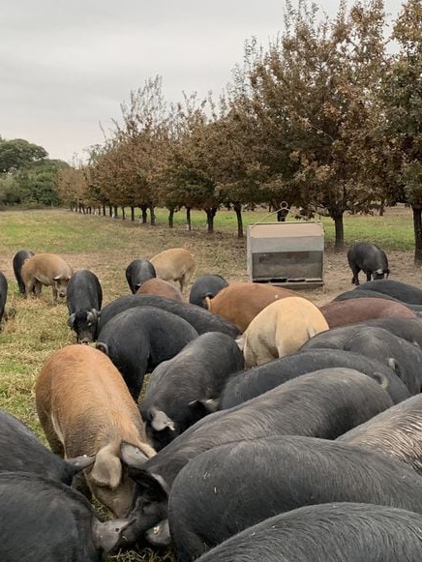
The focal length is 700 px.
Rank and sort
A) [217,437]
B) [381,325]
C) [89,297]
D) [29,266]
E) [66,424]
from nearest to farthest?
[217,437] → [66,424] → [381,325] → [89,297] → [29,266]

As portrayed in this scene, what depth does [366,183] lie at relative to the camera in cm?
2007

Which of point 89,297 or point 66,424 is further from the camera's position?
point 89,297

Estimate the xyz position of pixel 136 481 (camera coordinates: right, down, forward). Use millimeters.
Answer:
(-457, 1237, 4171)

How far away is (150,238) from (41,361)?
1050 inches

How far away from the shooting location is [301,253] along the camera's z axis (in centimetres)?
1537

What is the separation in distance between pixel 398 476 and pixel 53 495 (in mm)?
1757

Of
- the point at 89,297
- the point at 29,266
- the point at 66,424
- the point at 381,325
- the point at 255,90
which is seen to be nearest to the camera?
the point at 66,424

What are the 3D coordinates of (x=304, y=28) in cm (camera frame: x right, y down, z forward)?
(283, -766, 2245)

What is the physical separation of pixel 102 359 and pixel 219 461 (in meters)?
3.22

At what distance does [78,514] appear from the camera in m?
3.48

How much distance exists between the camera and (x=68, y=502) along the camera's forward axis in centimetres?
348

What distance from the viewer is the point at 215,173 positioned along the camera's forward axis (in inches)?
1125

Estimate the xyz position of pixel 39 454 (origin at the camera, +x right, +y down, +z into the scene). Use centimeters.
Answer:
(-115, 115, 450)

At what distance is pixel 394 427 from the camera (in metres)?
4.07

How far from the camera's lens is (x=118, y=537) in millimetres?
3515

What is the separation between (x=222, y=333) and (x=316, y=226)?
804cm

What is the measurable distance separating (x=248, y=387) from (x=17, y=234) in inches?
1388

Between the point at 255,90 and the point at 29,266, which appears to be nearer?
the point at 29,266

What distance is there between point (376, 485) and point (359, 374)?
5.69 ft

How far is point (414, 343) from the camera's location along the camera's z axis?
23.2 ft

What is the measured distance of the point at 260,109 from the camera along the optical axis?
76.0 feet
